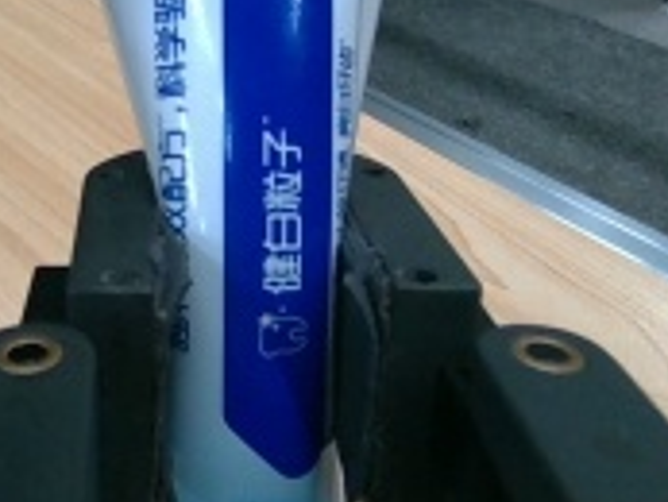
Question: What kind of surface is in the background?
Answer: Light wood-grain surface, with a dark grey textured area

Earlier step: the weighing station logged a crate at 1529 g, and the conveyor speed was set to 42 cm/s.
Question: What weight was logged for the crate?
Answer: 1529 g

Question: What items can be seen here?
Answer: A toothpaste-like tube, black gripper jaws, a metal strip

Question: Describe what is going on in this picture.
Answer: A white and blue tube with Chinese writing and a small tooth drawing sits between two black gripper jaws. Below it is a light wood-grain surface. A dark grey textured area edged with a shiny metal strip is at the upper right.

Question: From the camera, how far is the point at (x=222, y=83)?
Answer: 8 cm

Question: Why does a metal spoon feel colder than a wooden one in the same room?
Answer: Metal conducts heat away from your hand faster than wood does.

